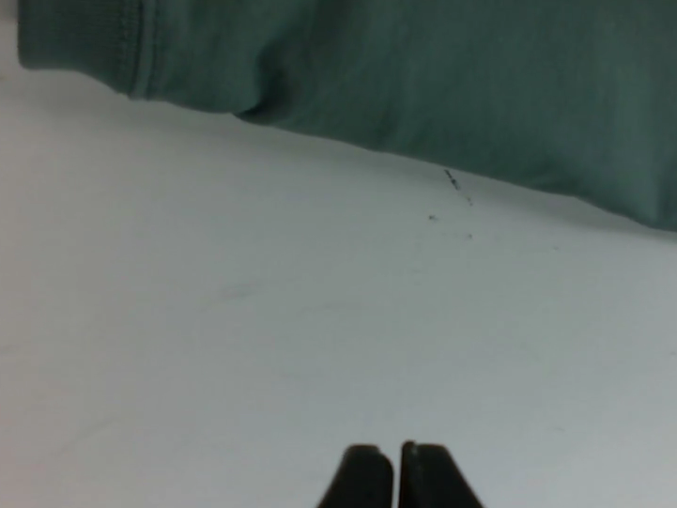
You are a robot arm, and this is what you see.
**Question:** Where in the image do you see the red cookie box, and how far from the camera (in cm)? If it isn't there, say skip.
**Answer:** skip

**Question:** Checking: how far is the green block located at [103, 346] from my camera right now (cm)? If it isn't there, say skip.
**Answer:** skip

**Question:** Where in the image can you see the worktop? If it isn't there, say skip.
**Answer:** [56, 320]

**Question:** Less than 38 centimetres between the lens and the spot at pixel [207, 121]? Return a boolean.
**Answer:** true

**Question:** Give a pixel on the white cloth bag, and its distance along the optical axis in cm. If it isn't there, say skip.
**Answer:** skip

